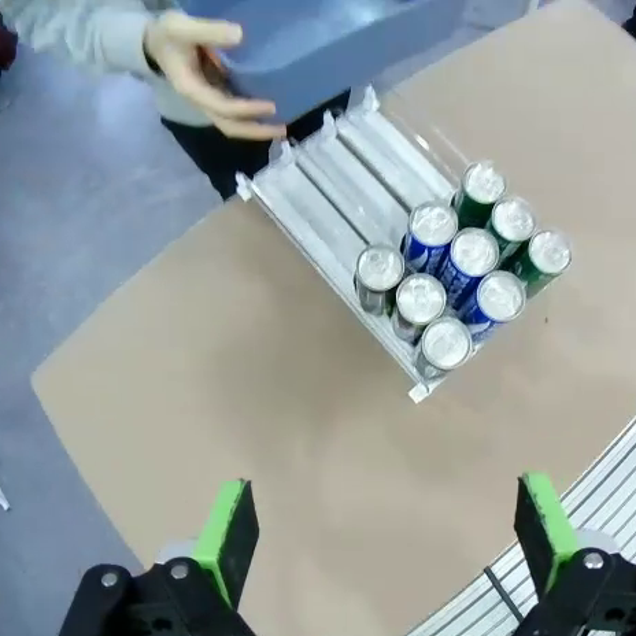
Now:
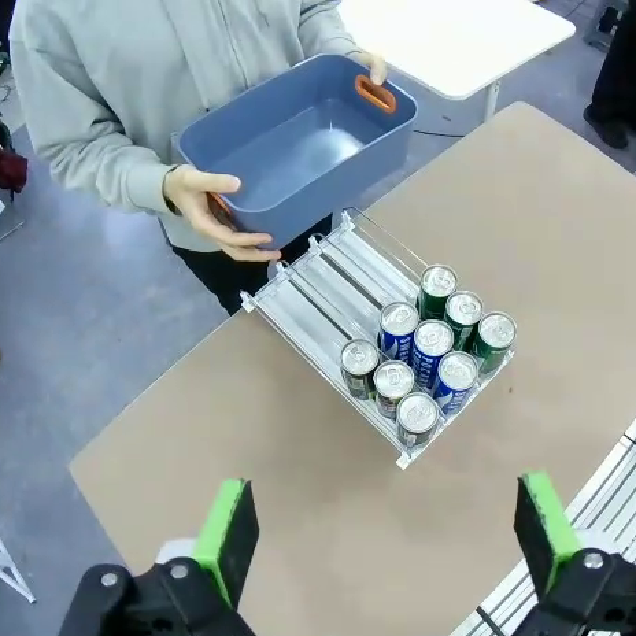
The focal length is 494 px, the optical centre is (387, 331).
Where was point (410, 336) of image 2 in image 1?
[445, 247]
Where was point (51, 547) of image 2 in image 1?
[26, 448]
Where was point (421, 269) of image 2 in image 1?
[461, 165]
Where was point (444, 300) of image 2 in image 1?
[490, 208]
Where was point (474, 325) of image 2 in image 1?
[524, 242]
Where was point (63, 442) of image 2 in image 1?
[41, 334]
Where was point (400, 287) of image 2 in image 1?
[431, 185]
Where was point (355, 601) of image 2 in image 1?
[350, 550]
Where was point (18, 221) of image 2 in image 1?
[4, 101]
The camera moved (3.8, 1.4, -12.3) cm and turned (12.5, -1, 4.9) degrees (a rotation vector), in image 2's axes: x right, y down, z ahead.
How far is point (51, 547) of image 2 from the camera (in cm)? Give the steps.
In image 1: (26, 448)
Lens distortion: too large to triangulate
Depth ≈ 137.7 cm
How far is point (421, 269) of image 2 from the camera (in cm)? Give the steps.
In image 1: (461, 165)
Lens distortion: too large to triangulate
Depth ≈ 83.5 cm
